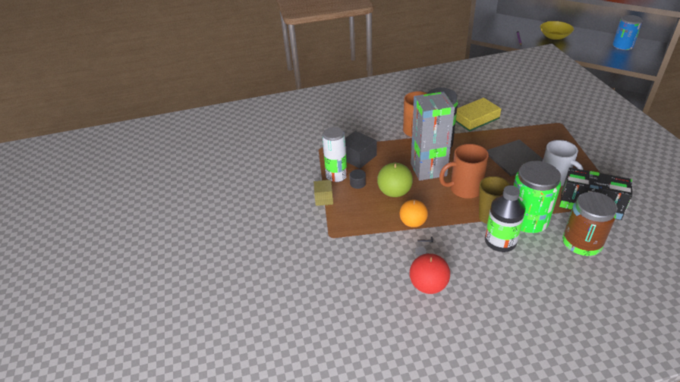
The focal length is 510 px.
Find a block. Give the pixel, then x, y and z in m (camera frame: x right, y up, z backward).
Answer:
(322, 192), at (-0.039, -0.004, -1.172)

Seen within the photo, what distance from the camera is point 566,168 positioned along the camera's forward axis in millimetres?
1167

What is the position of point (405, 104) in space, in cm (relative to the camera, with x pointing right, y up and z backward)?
(17.3, 22.7, -133.7)

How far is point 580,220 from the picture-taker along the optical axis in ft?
3.250

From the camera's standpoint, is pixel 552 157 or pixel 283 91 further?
pixel 283 91

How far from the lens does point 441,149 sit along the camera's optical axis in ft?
3.914

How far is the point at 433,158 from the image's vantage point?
3.960ft

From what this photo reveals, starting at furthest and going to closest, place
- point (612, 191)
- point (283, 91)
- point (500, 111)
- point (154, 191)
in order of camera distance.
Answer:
point (283, 91) → point (500, 111) → point (154, 191) → point (612, 191)

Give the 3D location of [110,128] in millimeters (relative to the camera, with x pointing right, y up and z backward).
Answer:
(-678, 185, -1497)

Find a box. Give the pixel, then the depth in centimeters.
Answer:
(360, 149), 126.7 centimeters

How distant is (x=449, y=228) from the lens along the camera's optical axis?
44.08 inches

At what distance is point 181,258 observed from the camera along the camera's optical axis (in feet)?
3.597

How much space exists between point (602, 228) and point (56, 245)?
1.162m

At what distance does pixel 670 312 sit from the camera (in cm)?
93.1

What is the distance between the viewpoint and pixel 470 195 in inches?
46.59

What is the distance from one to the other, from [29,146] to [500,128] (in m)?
1.328

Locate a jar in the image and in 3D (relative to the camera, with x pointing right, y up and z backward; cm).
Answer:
(590,223), at (48.3, -6.4, -98.0)

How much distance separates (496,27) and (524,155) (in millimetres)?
1064

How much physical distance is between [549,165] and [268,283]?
2.058 feet

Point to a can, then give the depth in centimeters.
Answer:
[335, 154], 119.5 centimeters

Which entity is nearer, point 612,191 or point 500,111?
point 612,191
